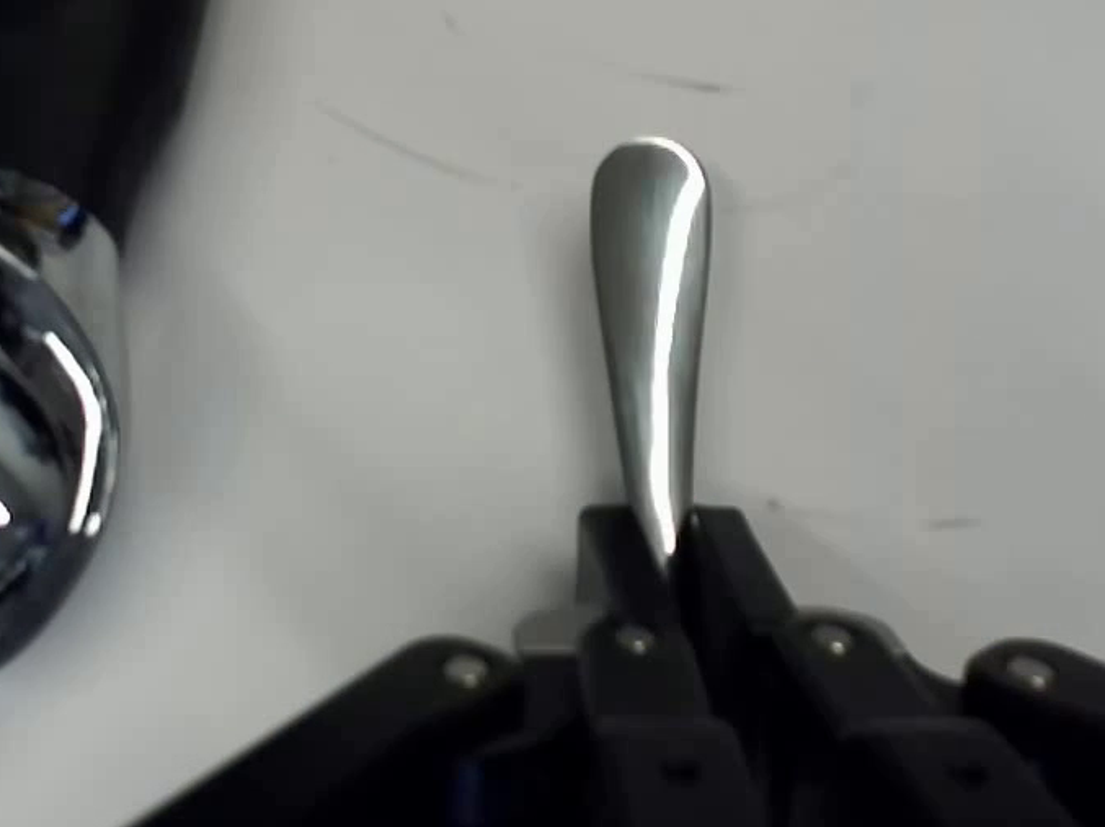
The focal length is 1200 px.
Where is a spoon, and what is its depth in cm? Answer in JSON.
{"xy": [647, 181], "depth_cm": 17.4}
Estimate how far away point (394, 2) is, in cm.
20.5
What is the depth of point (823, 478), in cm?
18.4
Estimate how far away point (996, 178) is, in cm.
19.8
